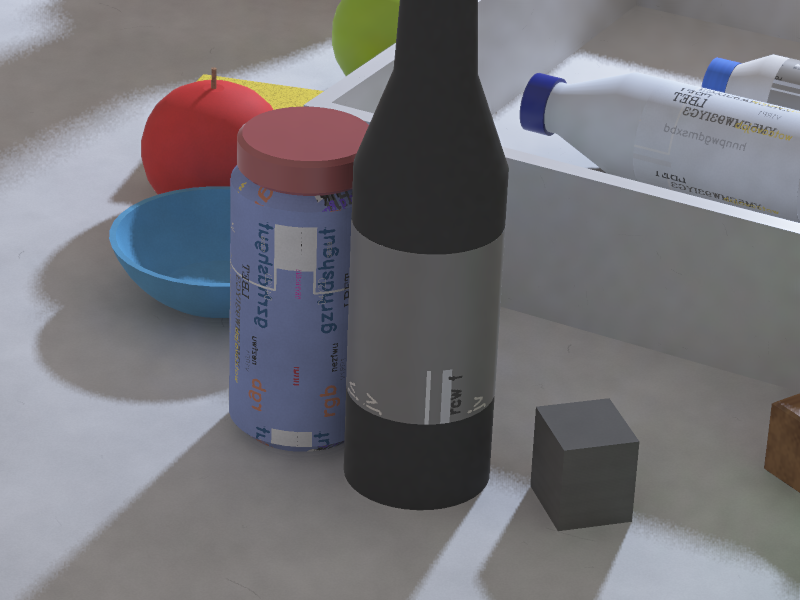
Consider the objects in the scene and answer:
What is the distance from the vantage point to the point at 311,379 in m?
1.06

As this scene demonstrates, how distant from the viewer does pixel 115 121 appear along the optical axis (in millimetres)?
1367

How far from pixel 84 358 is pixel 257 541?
6.39 inches

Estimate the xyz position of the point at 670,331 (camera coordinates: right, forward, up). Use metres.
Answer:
(0.120, 1.163, -0.014)

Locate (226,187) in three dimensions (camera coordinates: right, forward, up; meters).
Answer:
(-0.082, 1.231, 0.053)

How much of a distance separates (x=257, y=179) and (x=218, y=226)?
0.20 m

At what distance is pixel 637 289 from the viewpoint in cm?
116.2

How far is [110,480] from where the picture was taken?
3.473 ft

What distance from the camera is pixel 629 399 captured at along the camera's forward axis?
3.713 ft

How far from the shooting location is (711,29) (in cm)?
150.2

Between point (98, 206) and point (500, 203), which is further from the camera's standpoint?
point (98, 206)

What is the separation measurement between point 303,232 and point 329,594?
0.469 feet

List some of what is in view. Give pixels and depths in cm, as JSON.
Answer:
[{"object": "block", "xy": [584, 464], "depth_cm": 102.6}]

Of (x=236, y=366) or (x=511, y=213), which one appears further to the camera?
(x=511, y=213)

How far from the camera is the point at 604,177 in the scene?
45.39 inches

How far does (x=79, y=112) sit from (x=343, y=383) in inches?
14.35

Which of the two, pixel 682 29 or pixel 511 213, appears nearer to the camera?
pixel 511 213

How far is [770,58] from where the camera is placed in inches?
53.03
